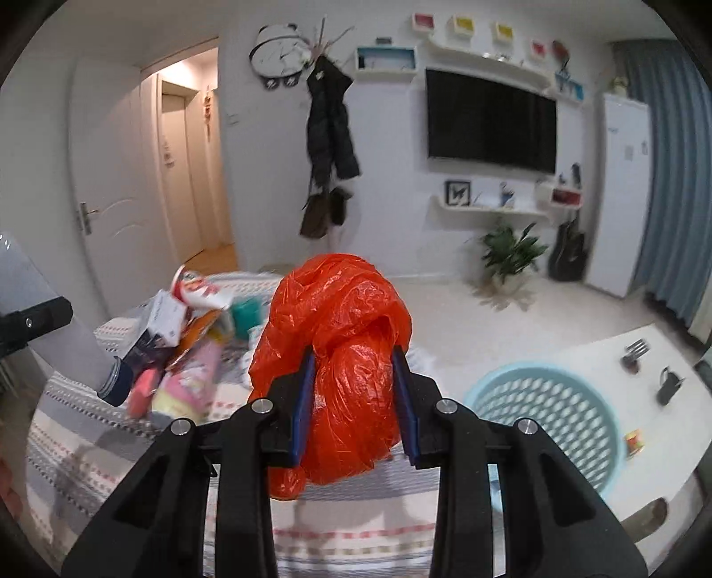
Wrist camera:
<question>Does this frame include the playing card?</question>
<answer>No</answer>
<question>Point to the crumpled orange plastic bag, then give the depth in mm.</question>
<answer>[342, 355], 100 millimeters</answer>
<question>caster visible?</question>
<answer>No</answer>
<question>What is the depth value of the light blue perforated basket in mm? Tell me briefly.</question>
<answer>The depth is 353 millimeters.</answer>
